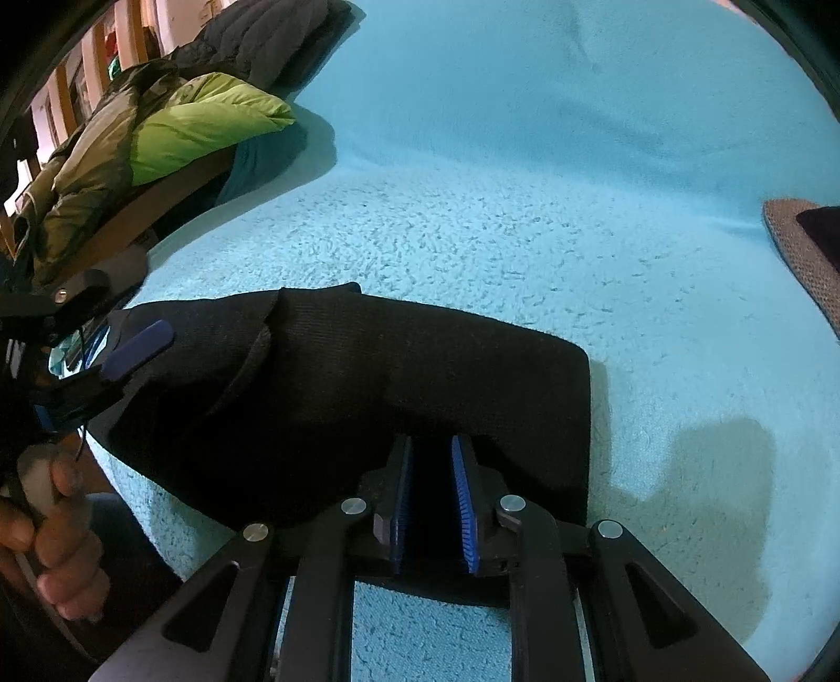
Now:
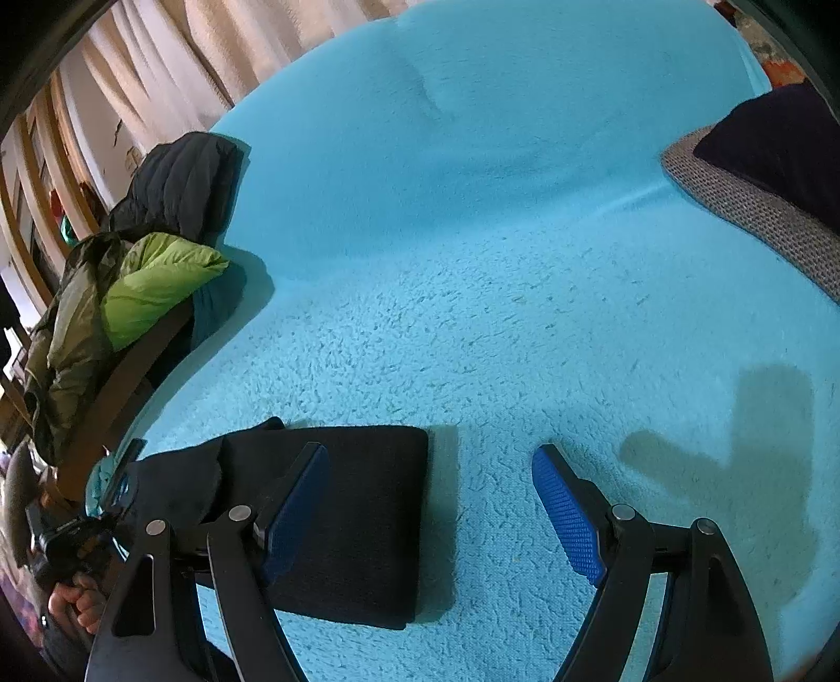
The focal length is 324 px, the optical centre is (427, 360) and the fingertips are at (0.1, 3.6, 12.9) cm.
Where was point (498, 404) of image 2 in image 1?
[642, 355]
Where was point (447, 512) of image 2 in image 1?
[598, 461]
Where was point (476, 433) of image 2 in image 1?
[624, 378]
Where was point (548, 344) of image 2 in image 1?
[679, 315]
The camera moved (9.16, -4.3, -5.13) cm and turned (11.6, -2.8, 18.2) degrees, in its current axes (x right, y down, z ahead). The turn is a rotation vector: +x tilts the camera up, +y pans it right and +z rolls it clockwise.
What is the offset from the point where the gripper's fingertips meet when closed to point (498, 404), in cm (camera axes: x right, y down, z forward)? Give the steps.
In image 1: (642, 355)
Lens distortion: too large to triangulate
Depth by eye: about 21.6 cm
Right of the camera: about 4.9 cm
Down from the camera: about 3.0 cm
Offset = (right, down, depth) - fingertips = (4.9, 3.0, 21.6) - (0.1, 3.6, 12.9) = (4.8, -0.6, 8.7) cm
Between the fingers? no
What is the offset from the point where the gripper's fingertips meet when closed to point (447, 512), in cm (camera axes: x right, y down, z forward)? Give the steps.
In image 1: (598, 461)
Lens distortion: too large to triangulate
Depth by eye: about 17.1 cm
Right of the camera: about 1.1 cm
Down from the camera: about 8.7 cm
Offset = (right, down, depth) - fingertips = (1.1, 8.7, 17.1) - (0.1, 3.6, 12.9) = (1.0, 5.1, 4.2) cm
Between the fingers? no
